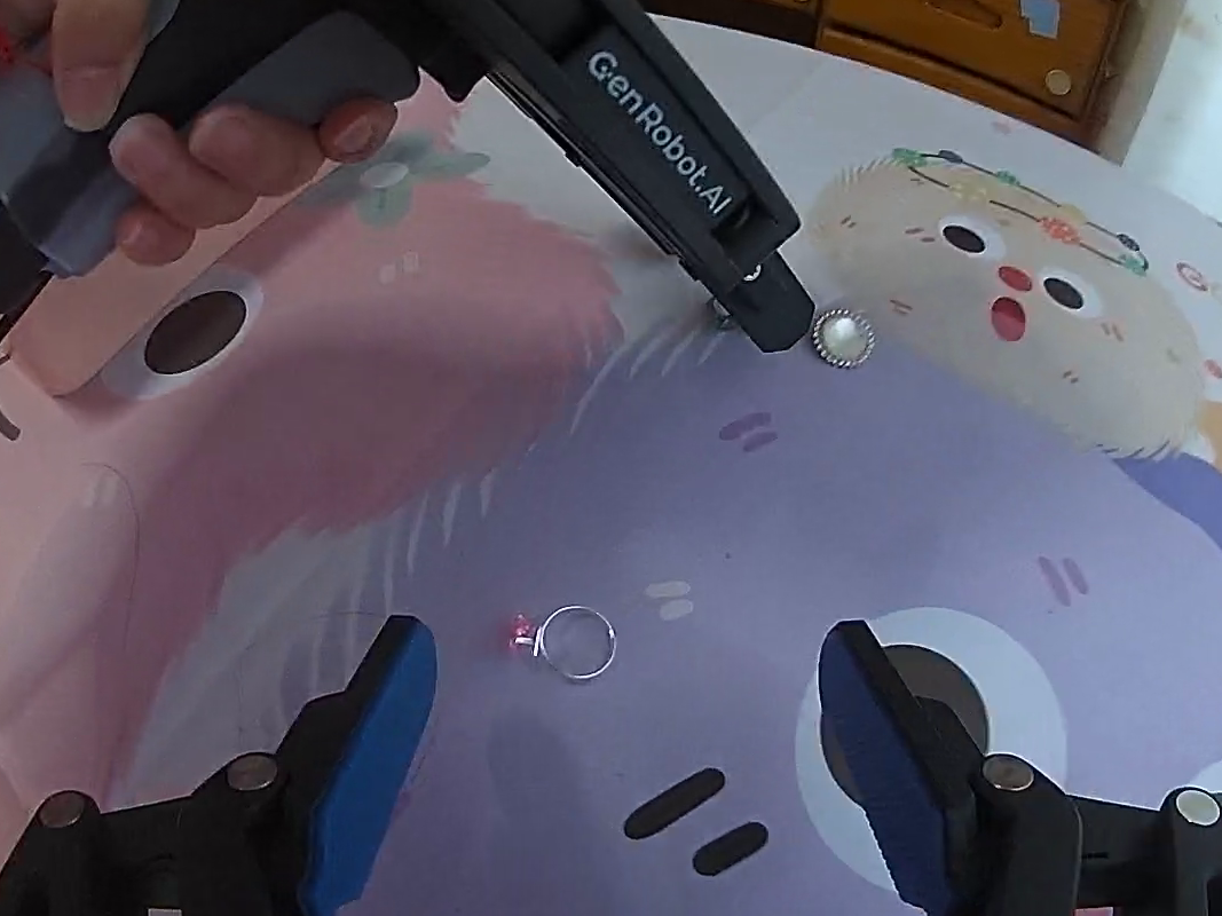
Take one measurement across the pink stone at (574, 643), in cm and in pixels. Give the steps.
Physical size ≈ 2.3 cm
Endpoints: (509, 643), (613, 643)
Size in the image = 613 − 509 = 104 px
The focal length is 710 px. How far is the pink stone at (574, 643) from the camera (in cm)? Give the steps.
Depth = focal length × physical size ÷ size in the image = 710 × 2.3 ÷ 104 = 15.7 cm
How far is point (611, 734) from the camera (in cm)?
13.8
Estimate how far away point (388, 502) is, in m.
0.17
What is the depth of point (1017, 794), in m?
0.07
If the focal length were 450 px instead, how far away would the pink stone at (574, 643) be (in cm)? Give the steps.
Depth = focal length × physical size ÷ size in the image = 450 × 2.3 ÷ 104 = 10.0 cm
